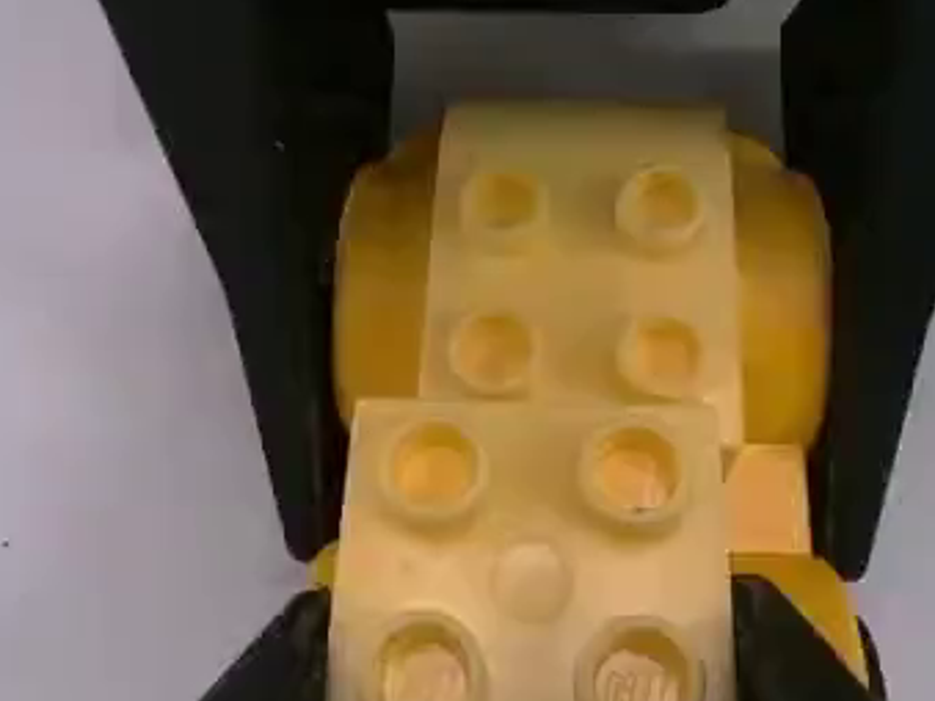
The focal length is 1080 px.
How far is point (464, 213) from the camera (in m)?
0.112
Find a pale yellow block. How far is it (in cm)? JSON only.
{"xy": [533, 694], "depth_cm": 8.1}
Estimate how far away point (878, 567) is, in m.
0.135
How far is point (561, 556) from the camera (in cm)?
8.6
